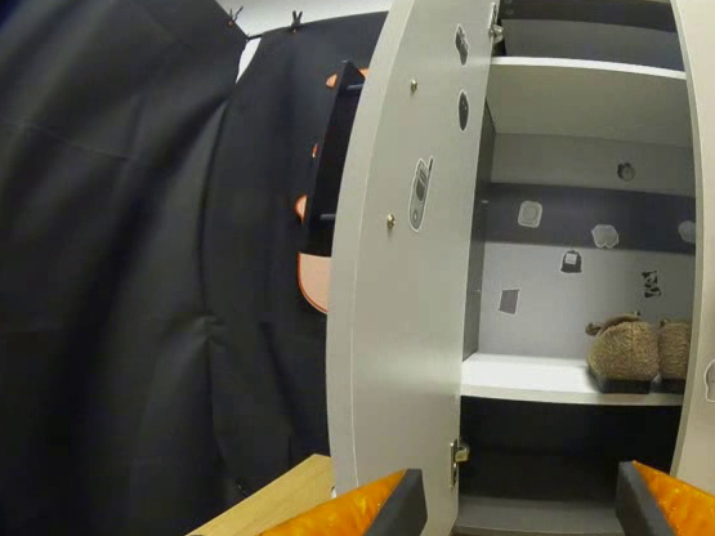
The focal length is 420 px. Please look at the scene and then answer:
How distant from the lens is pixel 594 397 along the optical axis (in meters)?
0.378

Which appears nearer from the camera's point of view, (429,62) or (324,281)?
(429,62)

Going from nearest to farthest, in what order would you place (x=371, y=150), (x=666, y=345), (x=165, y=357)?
(x=371, y=150) → (x=666, y=345) → (x=165, y=357)

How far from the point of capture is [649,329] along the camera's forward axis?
35.0 cm

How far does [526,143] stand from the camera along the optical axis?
64.8 cm

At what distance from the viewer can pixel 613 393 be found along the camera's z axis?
36.6cm

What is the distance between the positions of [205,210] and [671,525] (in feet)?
3.522

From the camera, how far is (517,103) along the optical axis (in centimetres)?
54.1

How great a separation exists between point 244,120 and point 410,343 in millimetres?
962

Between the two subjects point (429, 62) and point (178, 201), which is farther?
point (178, 201)

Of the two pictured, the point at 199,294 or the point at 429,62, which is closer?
the point at 429,62

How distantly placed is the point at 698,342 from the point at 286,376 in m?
0.957

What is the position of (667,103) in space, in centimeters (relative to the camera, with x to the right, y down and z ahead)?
(40.5, -28.0, 41.5)

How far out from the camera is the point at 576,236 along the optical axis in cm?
62.8

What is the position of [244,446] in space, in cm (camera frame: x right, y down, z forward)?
(-35.7, 52.9, 102.7)

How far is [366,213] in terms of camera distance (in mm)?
217

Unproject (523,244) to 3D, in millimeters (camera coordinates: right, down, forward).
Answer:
(283, -48, 665)

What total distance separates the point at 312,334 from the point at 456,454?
1.967ft

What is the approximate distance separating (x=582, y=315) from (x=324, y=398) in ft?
2.260

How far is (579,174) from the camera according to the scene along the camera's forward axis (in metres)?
0.620

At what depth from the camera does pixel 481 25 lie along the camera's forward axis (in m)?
0.383

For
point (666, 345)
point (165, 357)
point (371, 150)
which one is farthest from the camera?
point (165, 357)

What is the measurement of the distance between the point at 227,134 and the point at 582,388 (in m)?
1.039
